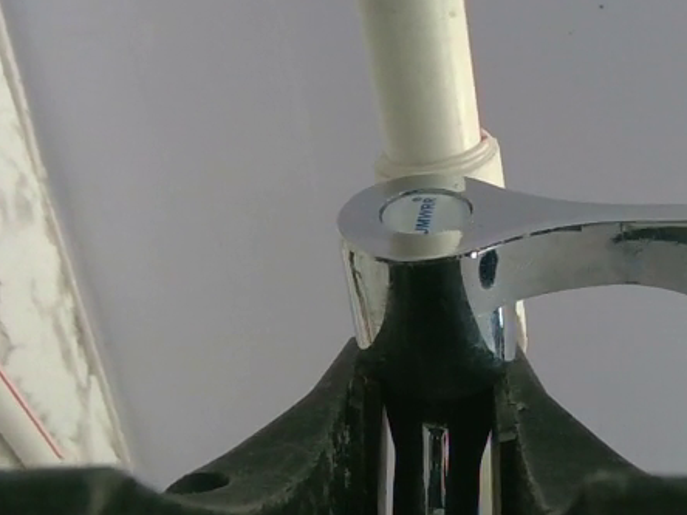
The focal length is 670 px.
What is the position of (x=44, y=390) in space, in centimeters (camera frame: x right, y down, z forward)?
(-24.2, 11.0, 60.2)

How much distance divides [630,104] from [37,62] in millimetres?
504

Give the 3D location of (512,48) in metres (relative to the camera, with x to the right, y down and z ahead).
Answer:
(0.136, -0.168, 0.525)

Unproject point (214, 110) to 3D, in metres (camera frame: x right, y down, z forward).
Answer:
(-0.106, -0.125, 0.601)

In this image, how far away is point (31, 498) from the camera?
37mm

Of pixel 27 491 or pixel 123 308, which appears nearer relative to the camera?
pixel 27 491

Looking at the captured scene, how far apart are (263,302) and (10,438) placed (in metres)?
0.219

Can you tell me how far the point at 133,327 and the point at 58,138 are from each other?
7.17 inches

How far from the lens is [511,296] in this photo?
0.338 ft

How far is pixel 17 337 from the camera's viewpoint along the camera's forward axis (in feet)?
1.911

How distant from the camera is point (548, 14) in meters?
0.510

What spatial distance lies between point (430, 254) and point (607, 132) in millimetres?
482

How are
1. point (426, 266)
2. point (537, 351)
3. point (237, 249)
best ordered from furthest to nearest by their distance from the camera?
point (237, 249) → point (537, 351) → point (426, 266)

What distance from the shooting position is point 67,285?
2.130ft

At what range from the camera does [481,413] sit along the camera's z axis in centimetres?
9.4

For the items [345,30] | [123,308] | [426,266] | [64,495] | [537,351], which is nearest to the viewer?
[64,495]

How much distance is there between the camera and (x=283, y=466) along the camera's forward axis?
0.080m

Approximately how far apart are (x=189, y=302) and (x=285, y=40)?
25.4cm

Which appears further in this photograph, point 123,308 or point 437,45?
point 123,308

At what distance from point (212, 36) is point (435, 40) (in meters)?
0.476

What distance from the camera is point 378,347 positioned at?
11.0 centimetres

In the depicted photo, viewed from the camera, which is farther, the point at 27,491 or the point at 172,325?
the point at 172,325

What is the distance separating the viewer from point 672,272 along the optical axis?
0.323 ft
